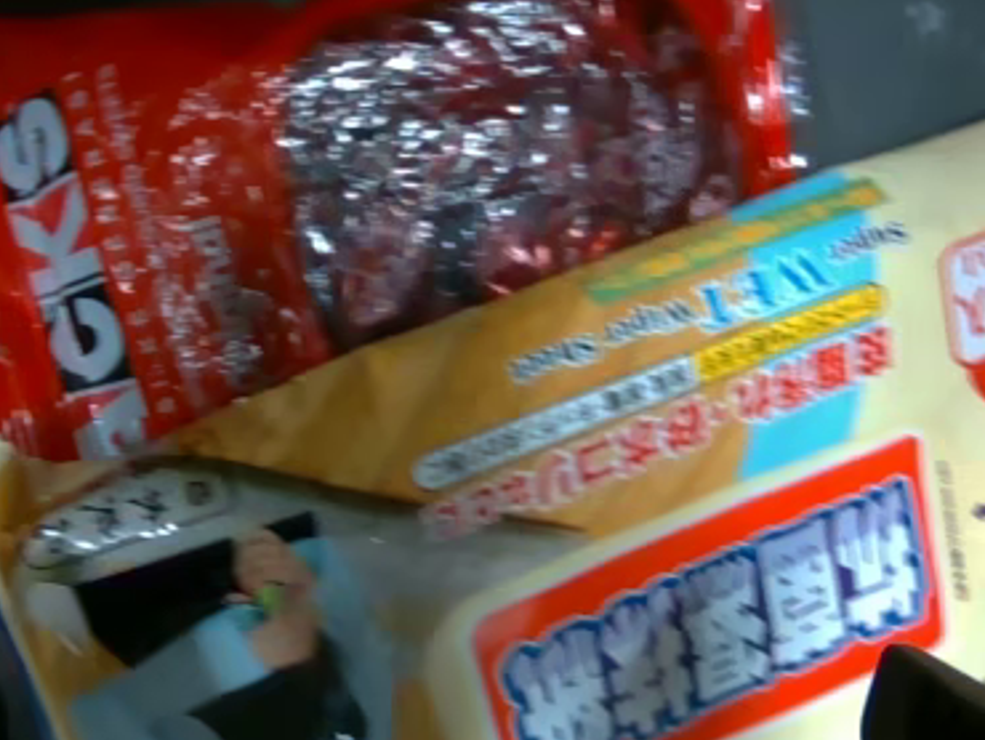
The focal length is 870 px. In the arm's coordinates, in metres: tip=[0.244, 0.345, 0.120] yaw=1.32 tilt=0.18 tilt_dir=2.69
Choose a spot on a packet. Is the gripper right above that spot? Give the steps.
Packet: at (496, 600)
Where the gripper would land: (421, 563)
Error right in the image ≈ 0.011 m
Error up in the image ≈ -0.006 m
Image right, in the arm's axes = (cos(yaw), sin(yaw)) = (cos(1.32), sin(1.32)) = (0.248, 0.969)
Image up, in the arm's axes = (-sin(yaw), cos(yaw)) = (-0.969, 0.248)
Move = error right × image right + error up × image up = 0.011 × (0.248, 0.969) + (-0.006) × (-0.969, 0.248) = (0.009, 0.009) m
New position = tip + move = (0.244, 0.345) + (0.009, 0.009) = (0.253, 0.354) m
Length of the move = √(0.009² + 0.009²) = 0.013 m
Lined up (within 0.02 m)? 0.013 < 0.02, so yes
